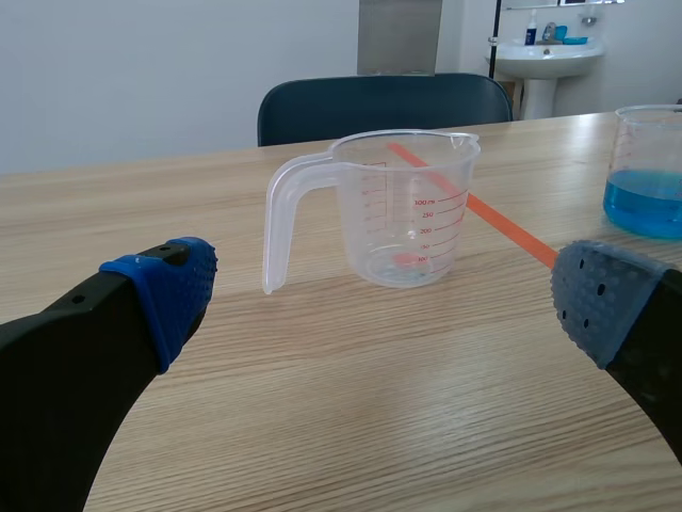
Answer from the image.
- Work out how far the surface at (228, 111) is from the camera's viewpoint. Round it. Answer in a sentence.
- The surface at (228, 111) appears at a camera distance of 41 inches.
- I'd like to know which is nearer the camera: the surface at (120, 313) or the surface at (586, 81). Answer in a sentence.
- Out of the surface at (120, 313) and the surface at (586, 81), closest to the camera is the surface at (120, 313).
- Does the camera see the surface at (457, 63) from a shorter distance than the surface at (58, 262)? (Y/N)
- N
- Report the depth value at the surface at (95, 462). Round it. Answer in a sentence.
- From the viewpoint of this photo, the surface at (95, 462) is 3 inches away.
- Quick sanity check: the surface at (499, 48) more than 190 inches out from the camera? (Y/N)
- N
